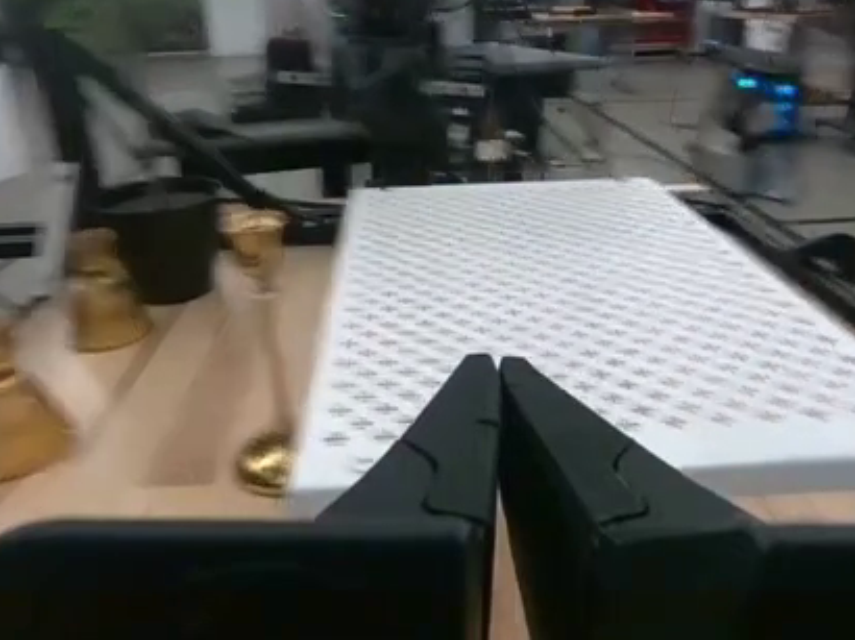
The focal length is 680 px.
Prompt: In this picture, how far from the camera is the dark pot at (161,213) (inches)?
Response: roughly 23.4 inches

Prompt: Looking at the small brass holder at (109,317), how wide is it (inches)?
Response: roughly 2.0 inches

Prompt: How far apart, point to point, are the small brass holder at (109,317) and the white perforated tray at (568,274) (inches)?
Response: roughly 16.1 inches

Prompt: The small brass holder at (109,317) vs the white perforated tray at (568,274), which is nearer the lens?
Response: the white perforated tray

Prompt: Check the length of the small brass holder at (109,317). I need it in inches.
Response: roughly 3.9 inches

